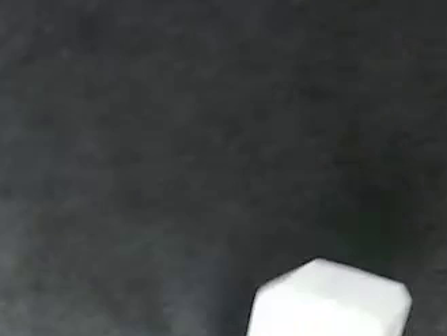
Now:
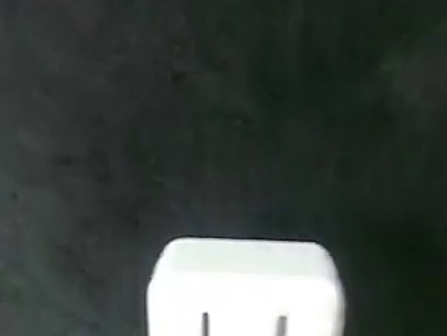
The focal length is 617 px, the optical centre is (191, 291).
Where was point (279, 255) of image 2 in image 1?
moved
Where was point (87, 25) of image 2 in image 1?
out of view
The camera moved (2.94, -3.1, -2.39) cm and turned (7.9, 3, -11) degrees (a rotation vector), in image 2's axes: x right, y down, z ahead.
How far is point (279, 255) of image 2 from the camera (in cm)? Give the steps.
Same point in image 1: it moved, so can't triangulate
Estimated depth ~ 10.8 cm
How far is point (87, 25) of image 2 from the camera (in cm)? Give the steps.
Same point in image 1: out of view, so can't triangulate
Estimated depth ~ 13.4 cm
